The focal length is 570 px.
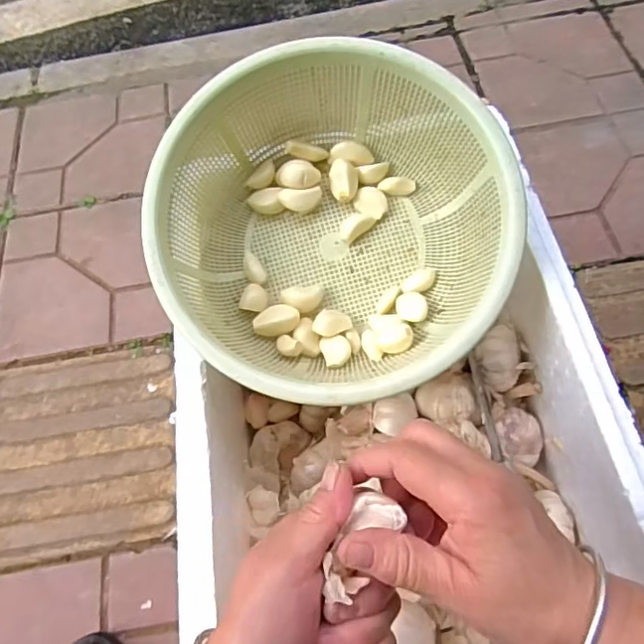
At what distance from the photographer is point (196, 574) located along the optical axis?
34.1 centimetres

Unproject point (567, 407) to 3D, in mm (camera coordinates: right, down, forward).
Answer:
(171, 60, 395)

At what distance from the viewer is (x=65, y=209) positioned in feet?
3.342

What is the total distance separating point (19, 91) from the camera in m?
1.182

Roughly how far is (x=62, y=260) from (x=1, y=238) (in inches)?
5.17

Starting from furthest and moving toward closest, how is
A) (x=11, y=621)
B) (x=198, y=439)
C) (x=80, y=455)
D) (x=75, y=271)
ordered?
(x=75, y=271) > (x=80, y=455) > (x=11, y=621) > (x=198, y=439)

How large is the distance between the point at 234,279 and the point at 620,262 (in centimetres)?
68.8

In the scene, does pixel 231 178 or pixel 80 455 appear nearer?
pixel 231 178

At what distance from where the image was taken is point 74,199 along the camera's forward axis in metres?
1.027

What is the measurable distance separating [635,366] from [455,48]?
0.727m

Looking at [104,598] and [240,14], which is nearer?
[104,598]

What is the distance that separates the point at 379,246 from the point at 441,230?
0.053 metres

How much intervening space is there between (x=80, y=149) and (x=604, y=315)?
0.960m

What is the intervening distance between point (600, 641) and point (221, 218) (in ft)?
1.230

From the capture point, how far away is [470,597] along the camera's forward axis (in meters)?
0.238

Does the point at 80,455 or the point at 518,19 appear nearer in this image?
the point at 80,455

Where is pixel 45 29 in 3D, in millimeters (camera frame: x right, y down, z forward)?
(-662, -700, 1359)

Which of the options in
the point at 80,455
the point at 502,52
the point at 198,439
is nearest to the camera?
the point at 198,439

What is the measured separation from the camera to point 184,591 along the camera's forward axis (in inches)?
13.36

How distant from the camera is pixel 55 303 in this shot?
3.053 feet

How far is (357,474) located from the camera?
28.1 centimetres

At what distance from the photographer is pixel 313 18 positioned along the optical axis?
4.053 feet

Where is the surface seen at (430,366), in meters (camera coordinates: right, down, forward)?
(0.071, 0.029, 0.368)
